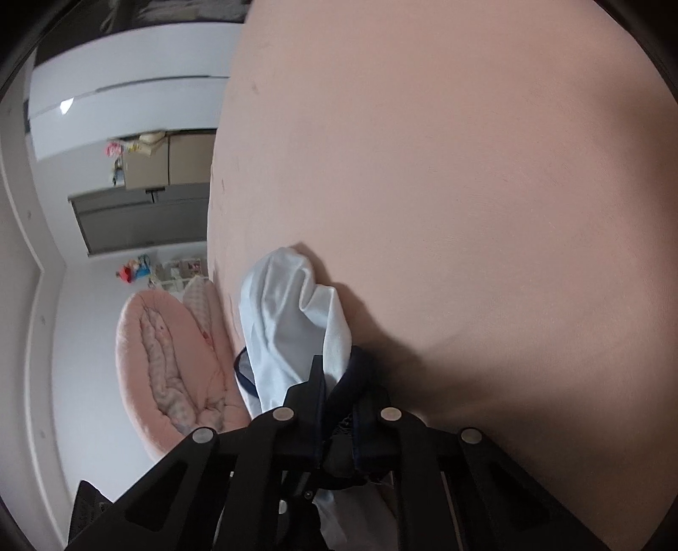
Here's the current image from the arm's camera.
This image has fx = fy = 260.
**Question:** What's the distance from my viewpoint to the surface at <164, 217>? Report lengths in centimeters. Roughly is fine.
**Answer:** 220

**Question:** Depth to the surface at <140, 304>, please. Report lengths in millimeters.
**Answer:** 696

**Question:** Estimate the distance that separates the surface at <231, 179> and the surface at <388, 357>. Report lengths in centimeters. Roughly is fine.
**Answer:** 49

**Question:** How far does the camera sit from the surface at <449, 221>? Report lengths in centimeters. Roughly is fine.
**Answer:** 7

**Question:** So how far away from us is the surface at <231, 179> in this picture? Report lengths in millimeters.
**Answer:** 450

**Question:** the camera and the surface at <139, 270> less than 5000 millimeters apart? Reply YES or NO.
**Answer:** YES

